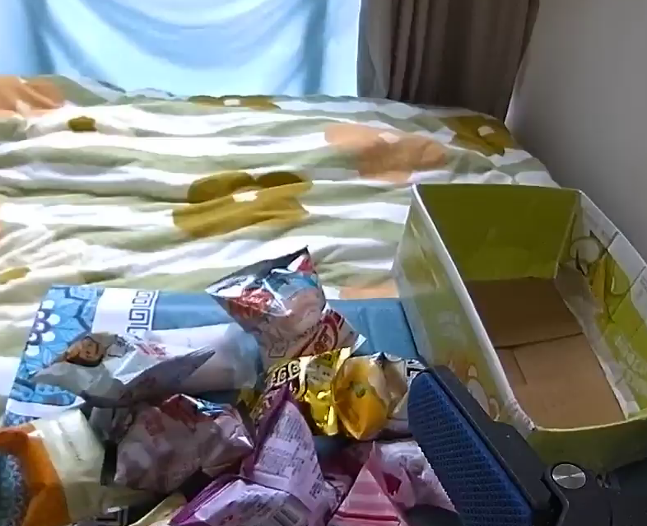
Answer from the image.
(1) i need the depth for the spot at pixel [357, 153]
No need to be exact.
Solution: Approximately 111 centimeters.
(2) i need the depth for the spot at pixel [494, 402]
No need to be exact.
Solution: Approximately 34 centimeters.
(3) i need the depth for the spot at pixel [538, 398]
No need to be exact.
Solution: Approximately 47 centimeters.
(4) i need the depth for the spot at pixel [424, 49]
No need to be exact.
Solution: Approximately 145 centimeters.
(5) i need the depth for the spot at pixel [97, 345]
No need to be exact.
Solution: Approximately 37 centimeters.
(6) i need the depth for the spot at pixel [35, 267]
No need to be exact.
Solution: Approximately 75 centimeters.
